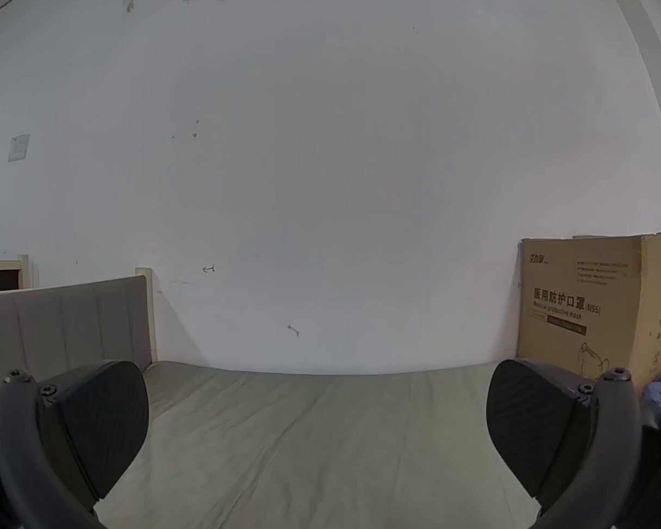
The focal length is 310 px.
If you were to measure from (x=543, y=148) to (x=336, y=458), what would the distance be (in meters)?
1.382

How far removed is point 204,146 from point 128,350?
83.8 centimetres

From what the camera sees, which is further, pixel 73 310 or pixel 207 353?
pixel 207 353

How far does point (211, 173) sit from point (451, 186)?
942 millimetres

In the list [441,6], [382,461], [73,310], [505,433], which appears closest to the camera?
[505,433]

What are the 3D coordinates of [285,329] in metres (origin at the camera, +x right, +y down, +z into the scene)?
(-0.166, 0.247, 1.147)

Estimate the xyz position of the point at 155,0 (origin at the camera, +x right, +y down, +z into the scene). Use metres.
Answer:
(-0.943, -1.363, 1.034)

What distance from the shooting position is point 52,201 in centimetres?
111.2

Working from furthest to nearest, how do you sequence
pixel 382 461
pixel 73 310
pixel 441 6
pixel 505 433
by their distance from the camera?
pixel 441 6 > pixel 73 310 > pixel 382 461 > pixel 505 433

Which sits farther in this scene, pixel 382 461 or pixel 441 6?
pixel 441 6

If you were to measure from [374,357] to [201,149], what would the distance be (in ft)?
3.484

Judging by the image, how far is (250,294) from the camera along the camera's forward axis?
3.738 ft

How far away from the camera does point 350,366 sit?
1154 mm

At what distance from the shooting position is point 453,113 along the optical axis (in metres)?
1.082

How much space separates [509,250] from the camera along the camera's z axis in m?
1.122

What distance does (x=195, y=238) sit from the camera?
1126mm

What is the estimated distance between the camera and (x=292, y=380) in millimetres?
1077

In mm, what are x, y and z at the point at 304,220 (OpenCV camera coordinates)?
(-96, -160, 1118)

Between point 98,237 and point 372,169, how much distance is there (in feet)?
4.031

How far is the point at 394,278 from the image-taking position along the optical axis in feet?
3.711

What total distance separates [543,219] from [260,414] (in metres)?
1.285

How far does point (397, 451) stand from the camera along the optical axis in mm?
649
